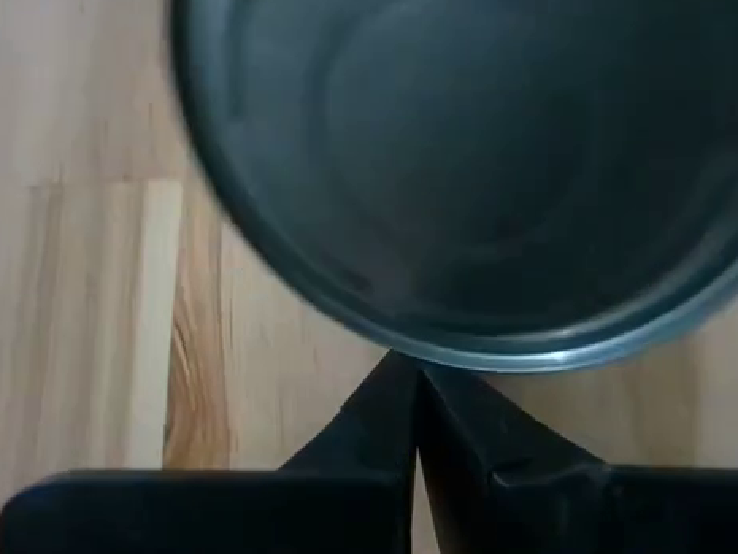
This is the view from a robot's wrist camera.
Need depth of the spot at pixel x=137, y=99 from the camera. Answer in centimetres. Number only.
13.8
How much is the distance from the spot at pixel x=459, y=410 to the spot at pixel x=581, y=438 (centimetres)? Number only.
5.1
Next: the spot at pixel x=459, y=410 or the spot at pixel x=59, y=375, which is closer to the camera?
spot at pixel x=459, y=410
Can you tell how far the spot at pixel x=513, y=453 is from the camera (centimetres)? Number only.
6.1
